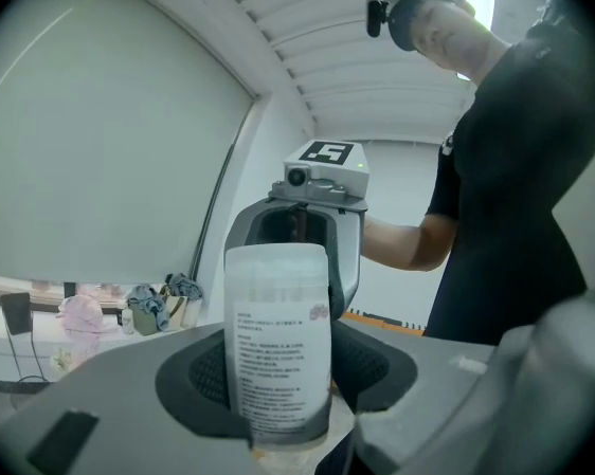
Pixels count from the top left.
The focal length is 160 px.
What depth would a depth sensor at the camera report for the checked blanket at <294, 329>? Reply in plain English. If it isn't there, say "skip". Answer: skip
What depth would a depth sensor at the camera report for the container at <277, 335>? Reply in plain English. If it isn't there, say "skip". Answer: The container at <277, 335> has a depth from the camera of 0.2 feet.
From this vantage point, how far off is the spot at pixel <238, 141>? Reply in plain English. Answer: The camera is separated from the spot at pixel <238, 141> by 4.4 feet.
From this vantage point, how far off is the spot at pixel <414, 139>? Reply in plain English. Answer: From the viewpoint of this photo, the spot at pixel <414, 139> is 5.1 feet away.
